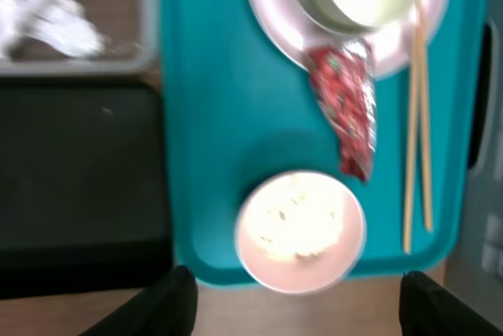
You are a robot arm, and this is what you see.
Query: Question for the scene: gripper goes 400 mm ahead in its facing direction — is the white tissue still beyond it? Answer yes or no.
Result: No.
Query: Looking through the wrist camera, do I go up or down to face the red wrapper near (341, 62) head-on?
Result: Up, in the image.
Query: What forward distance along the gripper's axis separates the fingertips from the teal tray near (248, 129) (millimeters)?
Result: The teal tray: 253 mm.
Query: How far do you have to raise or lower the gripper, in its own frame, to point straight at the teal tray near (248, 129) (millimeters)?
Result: Move the gripper 56 mm down.
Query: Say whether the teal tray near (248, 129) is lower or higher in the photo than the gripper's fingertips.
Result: In the photo, the teal tray near (248, 129) appears higher than the gripper's fingertips.
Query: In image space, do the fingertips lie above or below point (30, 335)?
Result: The fingertips appear above point (30, 335) in the photo.
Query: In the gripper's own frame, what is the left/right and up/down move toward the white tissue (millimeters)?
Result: You'd go 217 mm left and 54 mm up.
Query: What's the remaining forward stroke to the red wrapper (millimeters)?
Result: Looks like 241 mm.
